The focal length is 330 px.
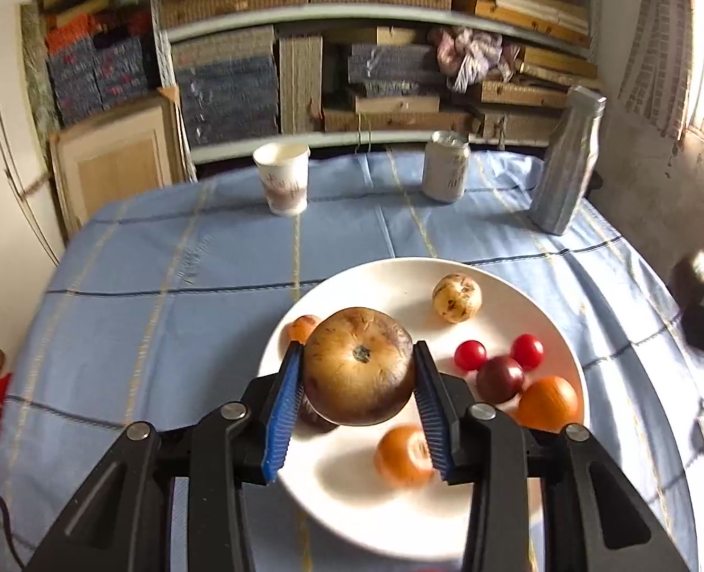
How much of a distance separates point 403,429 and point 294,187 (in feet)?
1.045

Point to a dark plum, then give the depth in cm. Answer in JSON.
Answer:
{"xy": [499, 377], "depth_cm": 21.2}

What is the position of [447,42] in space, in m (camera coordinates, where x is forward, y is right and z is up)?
(0.960, 0.369, 0.940)

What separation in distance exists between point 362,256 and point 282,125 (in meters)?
1.020

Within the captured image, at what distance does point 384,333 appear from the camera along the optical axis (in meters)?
0.112

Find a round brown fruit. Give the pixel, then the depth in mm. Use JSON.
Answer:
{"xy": [359, 366], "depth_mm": 104}

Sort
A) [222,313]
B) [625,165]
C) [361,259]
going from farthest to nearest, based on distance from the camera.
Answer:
[625,165]
[361,259]
[222,313]

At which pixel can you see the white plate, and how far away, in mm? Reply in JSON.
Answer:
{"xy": [403, 276], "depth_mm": 305}

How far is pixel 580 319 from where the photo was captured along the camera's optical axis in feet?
0.953

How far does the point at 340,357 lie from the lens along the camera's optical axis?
10.5 centimetres

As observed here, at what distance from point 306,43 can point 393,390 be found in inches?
49.28

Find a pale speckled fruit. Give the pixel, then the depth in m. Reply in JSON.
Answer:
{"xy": [456, 297], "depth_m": 0.262}

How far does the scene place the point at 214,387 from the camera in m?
0.250

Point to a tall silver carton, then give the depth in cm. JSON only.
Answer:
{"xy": [567, 160], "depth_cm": 32.9}

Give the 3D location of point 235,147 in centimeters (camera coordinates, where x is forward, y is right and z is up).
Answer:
(115.6, -47.1, 54.8)

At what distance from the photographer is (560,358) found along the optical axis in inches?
9.17

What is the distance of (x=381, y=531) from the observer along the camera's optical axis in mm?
152

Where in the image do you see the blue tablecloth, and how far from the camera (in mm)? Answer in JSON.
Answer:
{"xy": [150, 260], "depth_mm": 362}

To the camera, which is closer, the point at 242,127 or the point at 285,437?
the point at 285,437

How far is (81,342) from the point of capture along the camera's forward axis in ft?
0.871

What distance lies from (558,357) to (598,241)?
0.892 feet

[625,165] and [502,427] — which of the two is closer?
[502,427]

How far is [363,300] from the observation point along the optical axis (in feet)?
0.966
